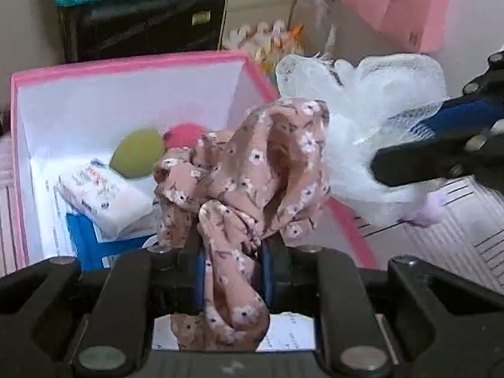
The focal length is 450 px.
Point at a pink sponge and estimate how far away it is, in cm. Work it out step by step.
Pixel: (180, 134)
Endpoints: (163, 138), (205, 132)
Apparent size = √((205 − 163)² + (138 − 132)²) = 42 px
True size ≈ 3.8 cm
Depth = focal length × true size ÷ apparent size = 450 × 3.8 ÷ 42 = 40.7 cm
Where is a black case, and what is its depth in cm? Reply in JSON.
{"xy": [144, 19], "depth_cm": 89.9}
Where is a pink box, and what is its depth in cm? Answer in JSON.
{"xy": [129, 67], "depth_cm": 36.1}
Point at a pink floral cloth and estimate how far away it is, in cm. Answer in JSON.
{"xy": [255, 168], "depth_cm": 13.3}
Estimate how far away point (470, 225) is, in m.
0.438
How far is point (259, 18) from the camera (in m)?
1.401
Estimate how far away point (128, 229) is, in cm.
33.9
